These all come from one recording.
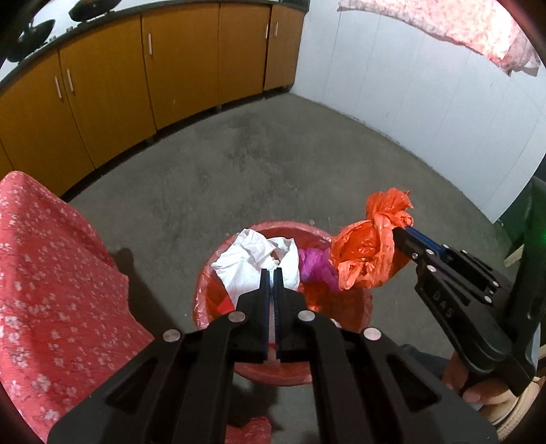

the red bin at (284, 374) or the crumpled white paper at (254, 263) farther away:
red bin
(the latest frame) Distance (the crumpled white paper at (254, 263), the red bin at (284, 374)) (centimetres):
20.0
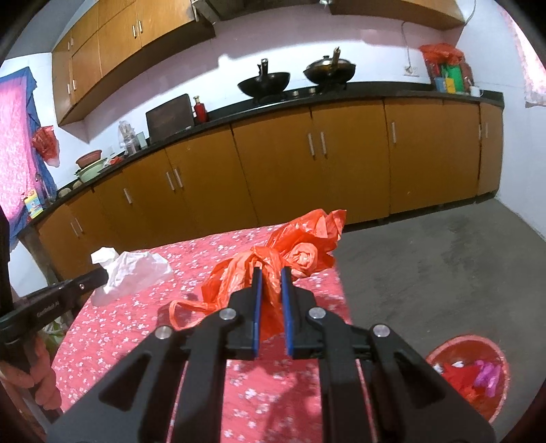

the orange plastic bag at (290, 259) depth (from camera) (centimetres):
12.9
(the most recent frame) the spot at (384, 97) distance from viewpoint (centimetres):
76.9
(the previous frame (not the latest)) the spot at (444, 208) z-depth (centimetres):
87.9
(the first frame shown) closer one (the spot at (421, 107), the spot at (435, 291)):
spot at (435, 291)
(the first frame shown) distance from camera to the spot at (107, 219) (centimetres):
65.3
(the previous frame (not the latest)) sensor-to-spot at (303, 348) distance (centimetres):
6.5
